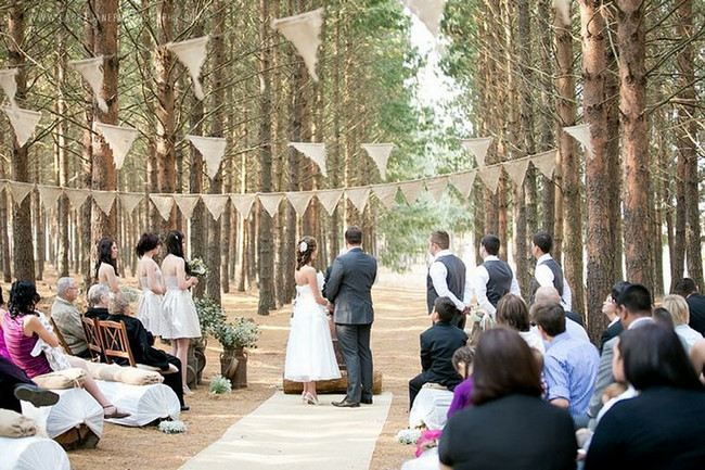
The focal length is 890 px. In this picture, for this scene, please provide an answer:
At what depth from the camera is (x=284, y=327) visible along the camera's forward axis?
2256 cm

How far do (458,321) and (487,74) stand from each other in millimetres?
17803

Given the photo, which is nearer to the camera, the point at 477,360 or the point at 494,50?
the point at 477,360

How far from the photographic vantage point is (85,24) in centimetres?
1780

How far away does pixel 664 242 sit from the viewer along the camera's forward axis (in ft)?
157

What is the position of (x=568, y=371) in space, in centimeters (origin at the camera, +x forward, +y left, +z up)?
(589, -143, -90)

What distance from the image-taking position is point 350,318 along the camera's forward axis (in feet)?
35.2

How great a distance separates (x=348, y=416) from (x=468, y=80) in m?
27.9

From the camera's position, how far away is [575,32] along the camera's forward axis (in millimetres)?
15617

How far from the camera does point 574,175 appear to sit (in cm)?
1467

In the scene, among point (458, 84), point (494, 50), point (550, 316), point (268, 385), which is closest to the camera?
point (550, 316)

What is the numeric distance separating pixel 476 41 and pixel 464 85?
1573cm

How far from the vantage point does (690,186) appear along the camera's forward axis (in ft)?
69.4

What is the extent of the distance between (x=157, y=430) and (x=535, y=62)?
13.2 meters

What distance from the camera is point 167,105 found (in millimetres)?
15094

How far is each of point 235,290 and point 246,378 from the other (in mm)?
23809

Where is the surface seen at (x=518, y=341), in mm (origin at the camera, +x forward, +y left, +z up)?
(3424, -640, -409)

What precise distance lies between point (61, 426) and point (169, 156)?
315 inches

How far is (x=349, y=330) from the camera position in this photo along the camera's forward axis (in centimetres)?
1078

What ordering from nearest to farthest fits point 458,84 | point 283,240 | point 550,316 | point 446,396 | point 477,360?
point 477,360
point 550,316
point 446,396
point 283,240
point 458,84

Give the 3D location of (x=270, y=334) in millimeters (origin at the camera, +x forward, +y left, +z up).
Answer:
(20844, 1916, -2335)

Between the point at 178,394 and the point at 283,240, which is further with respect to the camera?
the point at 283,240
